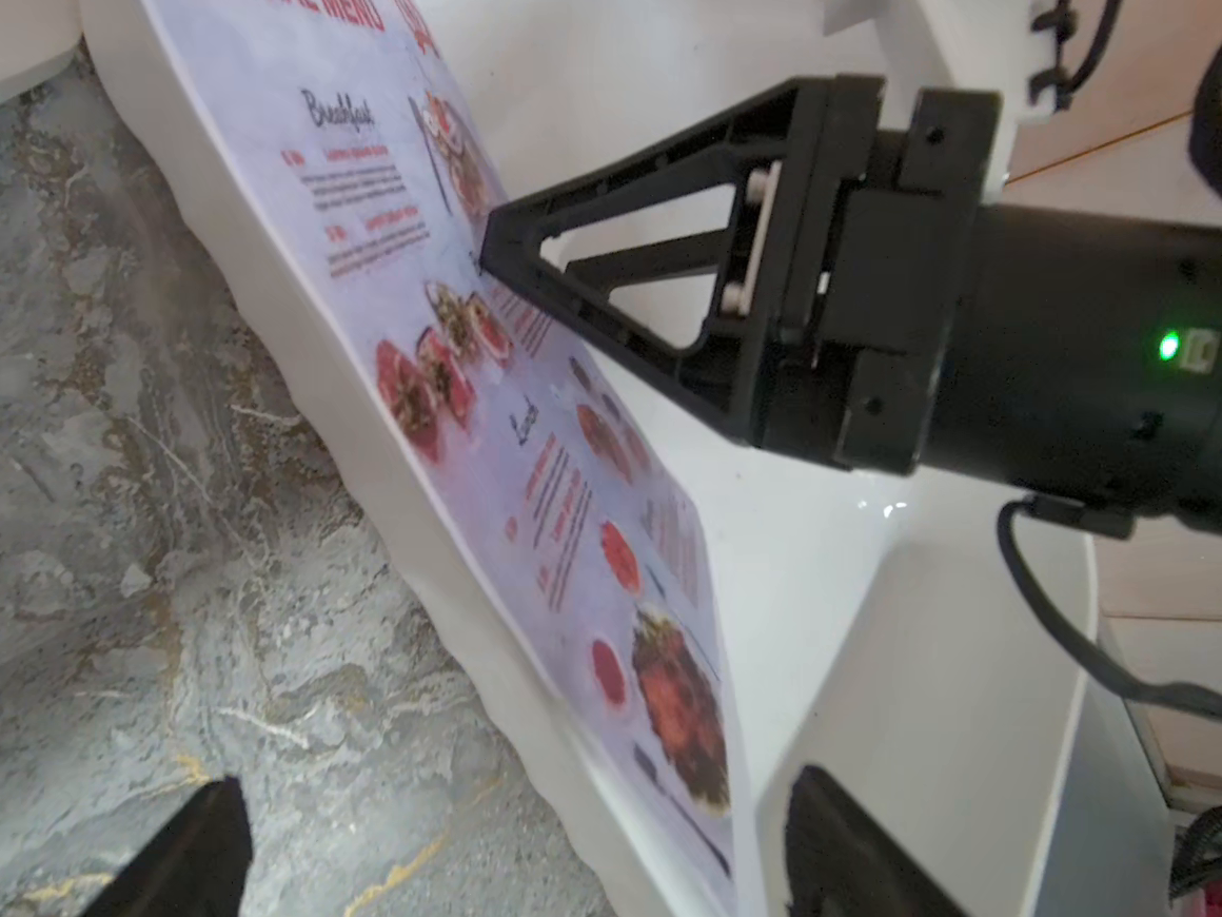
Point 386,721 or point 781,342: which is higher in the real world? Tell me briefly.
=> Point 781,342 is higher.
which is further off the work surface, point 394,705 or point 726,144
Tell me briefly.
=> It's point 726,144.
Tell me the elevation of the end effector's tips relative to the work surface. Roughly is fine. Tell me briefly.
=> The tips are 90 millimeters up.
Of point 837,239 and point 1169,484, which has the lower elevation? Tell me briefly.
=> It's point 837,239.
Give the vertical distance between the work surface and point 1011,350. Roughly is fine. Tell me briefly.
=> It's 121 millimeters up.
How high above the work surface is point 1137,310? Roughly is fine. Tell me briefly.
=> Its height is 137 millimeters.
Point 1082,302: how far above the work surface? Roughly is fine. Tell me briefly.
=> Its height is 130 millimeters.
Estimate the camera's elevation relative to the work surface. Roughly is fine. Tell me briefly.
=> The camera is at 174 millimeters.
